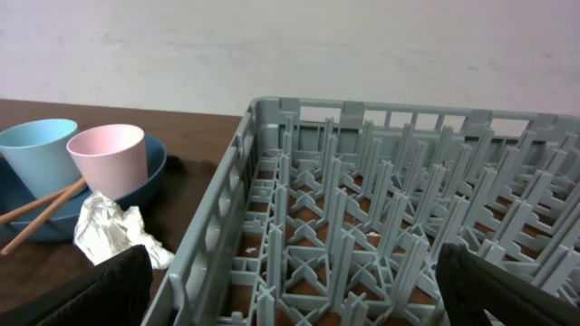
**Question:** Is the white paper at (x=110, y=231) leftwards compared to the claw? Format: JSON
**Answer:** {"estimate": true}

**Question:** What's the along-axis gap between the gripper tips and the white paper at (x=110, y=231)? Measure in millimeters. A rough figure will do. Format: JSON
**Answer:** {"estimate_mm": 148}

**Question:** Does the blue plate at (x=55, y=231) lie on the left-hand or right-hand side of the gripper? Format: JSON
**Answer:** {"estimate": "left"}

